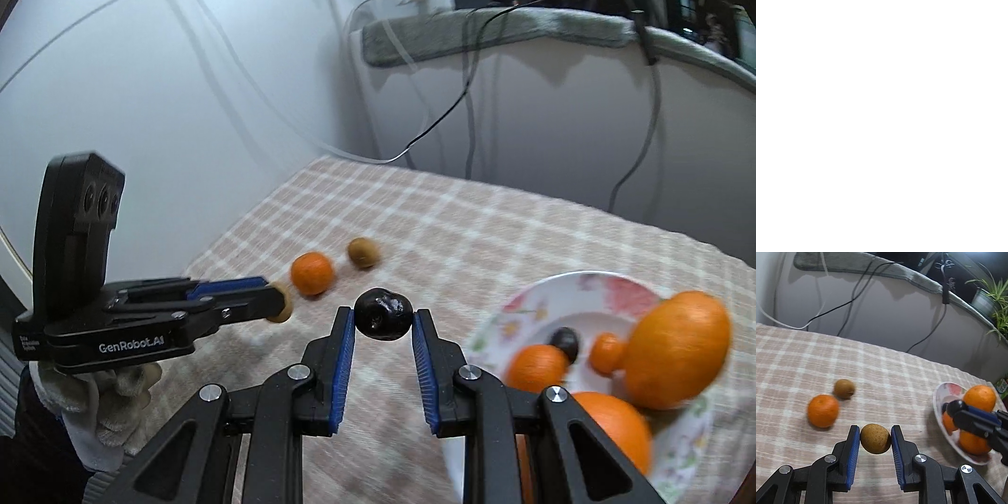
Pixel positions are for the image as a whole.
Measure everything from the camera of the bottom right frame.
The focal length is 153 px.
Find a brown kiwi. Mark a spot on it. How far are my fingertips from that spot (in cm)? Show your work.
Where the fingertips would meet: pixel (875, 430), depth ≈ 13.1 cm
Brown kiwi: pixel (875, 438), depth ≈ 11.8 cm
Forward = object depth − fingertip depth = 11.8 − 13.1 = -1.3 cm
Right of the fingertips ≈ 0.0 cm
Down from the fingertips ≈ 0.3 cm
Distance = √(forward² + right² + down²) = √((-1.3)² + 0.0² + 0.3²) = 1.3 cm
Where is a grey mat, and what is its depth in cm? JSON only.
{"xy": [866, 263], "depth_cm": 29.2}
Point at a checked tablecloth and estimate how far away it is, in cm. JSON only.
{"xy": [767, 364], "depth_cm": 19.6}
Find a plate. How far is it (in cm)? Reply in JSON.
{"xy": [940, 399], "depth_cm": 25.8}
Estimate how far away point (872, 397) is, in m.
0.235
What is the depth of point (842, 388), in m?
0.200
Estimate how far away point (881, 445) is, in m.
0.117
